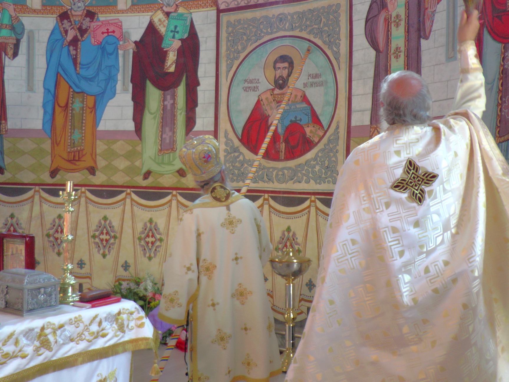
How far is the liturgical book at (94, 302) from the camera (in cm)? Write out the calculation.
Edges: (74, 305), (121, 298)
Real span: about 21.9 cm
Span in the image = sqrt((121 - 74)^2 + (305 - 298)^2) = 48 px
Focal length: about 540 px
Distance = focal length * real span / span in the image = 540 * 21.9 / 48 = 246.4 cm
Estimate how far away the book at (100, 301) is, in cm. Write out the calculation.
Edges: (73, 305), (121, 298)
Real span: about 22.2 cm
Span in the image = sqrt((121 - 73)^2 + (305 - 298)^2) = 49 px
Distance = focal length * real span / span in the image = 540 * 22.2 / 49 = 244.7 cm
